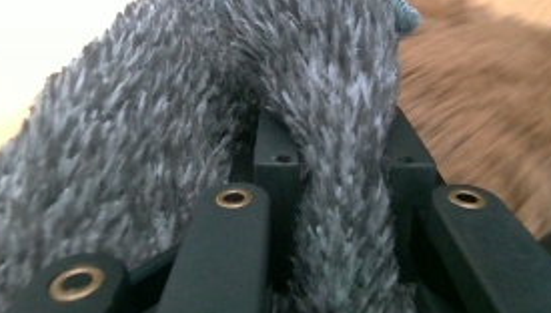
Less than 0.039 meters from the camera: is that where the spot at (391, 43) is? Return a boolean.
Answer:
False
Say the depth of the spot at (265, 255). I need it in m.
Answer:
Roughly 0.064 meters.
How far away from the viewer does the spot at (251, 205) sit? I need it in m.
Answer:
Estimated at 0.075 meters.
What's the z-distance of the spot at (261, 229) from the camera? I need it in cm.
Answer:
It's about 6.9 centimeters away.
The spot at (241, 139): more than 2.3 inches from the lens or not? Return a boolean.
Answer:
True
